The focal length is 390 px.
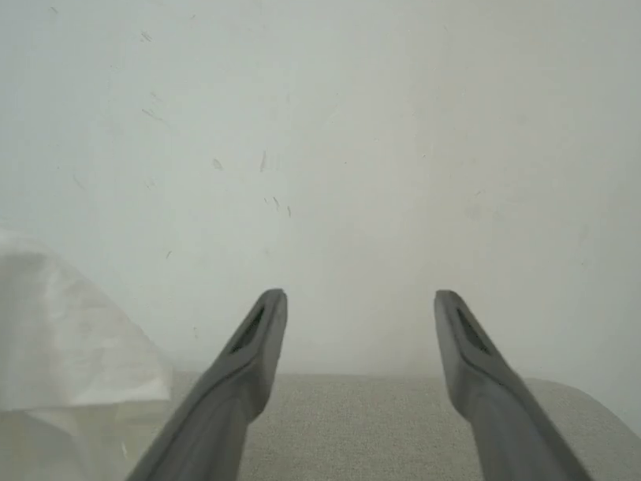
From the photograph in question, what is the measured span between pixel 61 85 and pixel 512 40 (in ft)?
1.914

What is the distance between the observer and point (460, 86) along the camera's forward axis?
1.585 ft

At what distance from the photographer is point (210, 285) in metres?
0.586

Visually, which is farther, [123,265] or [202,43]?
[123,265]

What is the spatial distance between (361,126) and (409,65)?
96mm

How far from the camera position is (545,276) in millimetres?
534

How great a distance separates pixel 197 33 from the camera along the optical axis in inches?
19.88

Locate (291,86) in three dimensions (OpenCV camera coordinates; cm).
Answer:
(-3.7, -19.6, 50.6)

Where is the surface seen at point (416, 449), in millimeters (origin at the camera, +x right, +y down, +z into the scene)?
(88, 192, 343)

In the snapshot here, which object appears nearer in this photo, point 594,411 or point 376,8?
point 594,411

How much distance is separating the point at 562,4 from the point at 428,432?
1.725 ft

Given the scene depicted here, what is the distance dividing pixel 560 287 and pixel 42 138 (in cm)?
75.8

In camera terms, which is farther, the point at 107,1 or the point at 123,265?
the point at 123,265

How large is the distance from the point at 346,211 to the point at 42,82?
0.432m

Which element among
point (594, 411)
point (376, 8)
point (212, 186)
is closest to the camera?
point (594, 411)

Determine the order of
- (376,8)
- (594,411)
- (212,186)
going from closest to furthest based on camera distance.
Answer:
(594,411) → (376,8) → (212,186)

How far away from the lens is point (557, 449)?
2.26 inches

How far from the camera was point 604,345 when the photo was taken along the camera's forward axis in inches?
21.67

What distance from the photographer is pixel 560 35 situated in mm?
458

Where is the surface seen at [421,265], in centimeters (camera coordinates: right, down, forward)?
(14.4, 3.6, 54.6)

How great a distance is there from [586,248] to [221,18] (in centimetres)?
57.9

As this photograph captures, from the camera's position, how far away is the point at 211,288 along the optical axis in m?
0.587

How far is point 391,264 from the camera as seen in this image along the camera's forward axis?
55.0 centimetres
